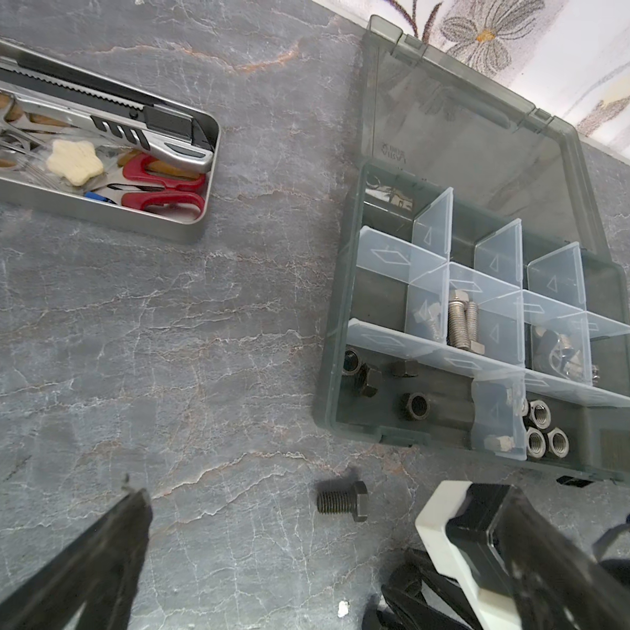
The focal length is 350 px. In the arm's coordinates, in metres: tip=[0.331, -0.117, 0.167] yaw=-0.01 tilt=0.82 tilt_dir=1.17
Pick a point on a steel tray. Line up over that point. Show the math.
Steel tray: pixel (1, 192)
Going straight down, the gripper lands at: (234, 457)
Offset right in the image ≈ -0.148 m
Offset up in the image ≈ 0.147 m
Image right, in the arm's axes = (cos(yaw), sin(yaw)) = (cos(-0.01), sin(-0.01)) = (1.000, -0.010)
Image up, in the arm's axes = (-sin(yaw), cos(yaw)) = (0.010, 1.000)
Move = offset right × image right + offset up × image up = -0.148 × (1.000, -0.010) + 0.147 × (0.010, 1.000) = (-0.147, 0.148) m
Goal = tip + move = (0.331, -0.117) + (-0.147, 0.148) = (0.184, 0.031) m
Length of the move = √((-0.147)² + 0.148²) = 0.209 m
Lined up already (within 0.02 m)? 0.209 ≥ 0.02, so no
